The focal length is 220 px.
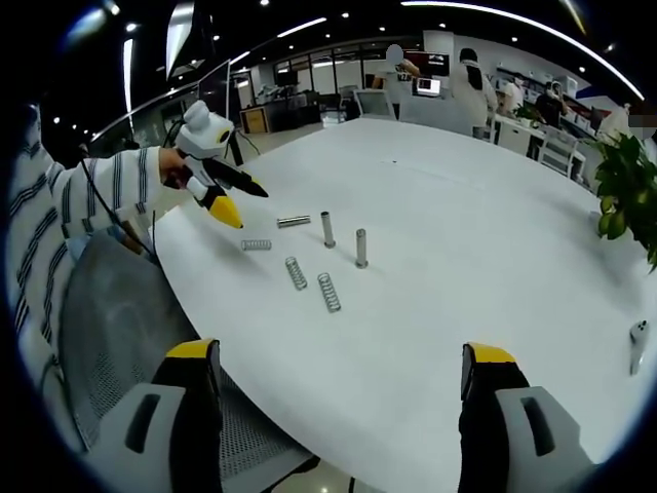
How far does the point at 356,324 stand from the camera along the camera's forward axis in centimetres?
23.7

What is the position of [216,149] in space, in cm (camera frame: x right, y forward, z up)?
(-18.4, 26.8, 15.5)

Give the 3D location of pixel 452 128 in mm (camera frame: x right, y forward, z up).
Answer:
(637, 946, 679)

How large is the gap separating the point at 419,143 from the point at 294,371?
799 mm

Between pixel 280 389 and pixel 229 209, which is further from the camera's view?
pixel 229 209

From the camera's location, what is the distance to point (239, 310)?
0.857ft

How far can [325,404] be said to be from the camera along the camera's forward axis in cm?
17.4

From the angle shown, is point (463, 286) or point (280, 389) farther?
point (463, 286)

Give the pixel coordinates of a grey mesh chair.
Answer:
[104,340]

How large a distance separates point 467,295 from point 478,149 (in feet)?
2.44

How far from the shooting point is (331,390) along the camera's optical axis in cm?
18.4

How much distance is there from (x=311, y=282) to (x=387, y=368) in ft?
0.48

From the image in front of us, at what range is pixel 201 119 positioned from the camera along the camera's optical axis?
214 mm

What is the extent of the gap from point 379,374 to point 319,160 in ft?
1.91

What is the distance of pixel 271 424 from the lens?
0.17m

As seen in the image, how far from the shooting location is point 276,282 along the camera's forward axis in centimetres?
29.0

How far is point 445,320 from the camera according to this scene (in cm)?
22.4

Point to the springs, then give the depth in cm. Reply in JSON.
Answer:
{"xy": [296, 271], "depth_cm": 29.0}
